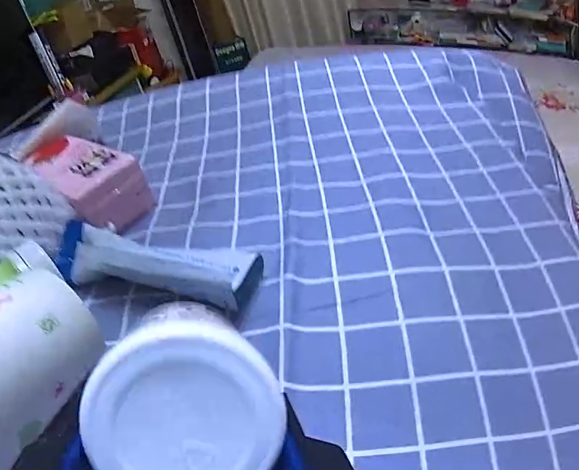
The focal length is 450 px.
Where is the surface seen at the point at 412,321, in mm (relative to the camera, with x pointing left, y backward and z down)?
(-51, -177, 34)

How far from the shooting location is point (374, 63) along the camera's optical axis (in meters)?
0.351

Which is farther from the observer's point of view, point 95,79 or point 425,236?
point 95,79

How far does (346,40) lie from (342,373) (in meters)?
2.704

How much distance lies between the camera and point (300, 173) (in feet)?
0.889

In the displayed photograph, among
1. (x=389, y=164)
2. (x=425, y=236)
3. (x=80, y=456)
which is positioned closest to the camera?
(x=80, y=456)

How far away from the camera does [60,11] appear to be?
1629 mm

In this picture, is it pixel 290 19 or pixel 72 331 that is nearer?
pixel 72 331

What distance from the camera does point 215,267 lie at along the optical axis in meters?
0.195

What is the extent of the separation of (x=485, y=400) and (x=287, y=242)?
0.398 feet

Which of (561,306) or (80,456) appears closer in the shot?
(80,456)

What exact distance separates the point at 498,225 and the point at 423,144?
8.4 centimetres

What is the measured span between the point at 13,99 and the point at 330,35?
71.94 inches

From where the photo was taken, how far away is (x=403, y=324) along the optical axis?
176 millimetres

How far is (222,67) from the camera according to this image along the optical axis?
2422 millimetres

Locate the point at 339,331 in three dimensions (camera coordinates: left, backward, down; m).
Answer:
(-0.021, -0.178, 0.038)

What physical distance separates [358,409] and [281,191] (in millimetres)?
143

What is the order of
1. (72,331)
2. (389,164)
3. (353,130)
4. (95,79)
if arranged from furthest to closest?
(95,79) > (353,130) > (389,164) > (72,331)

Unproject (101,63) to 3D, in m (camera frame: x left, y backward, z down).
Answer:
(0.804, -1.808, -0.812)

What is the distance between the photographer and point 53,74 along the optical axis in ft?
5.521

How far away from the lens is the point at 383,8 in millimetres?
2393

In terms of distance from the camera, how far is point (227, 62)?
244.9 centimetres

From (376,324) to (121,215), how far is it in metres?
0.167
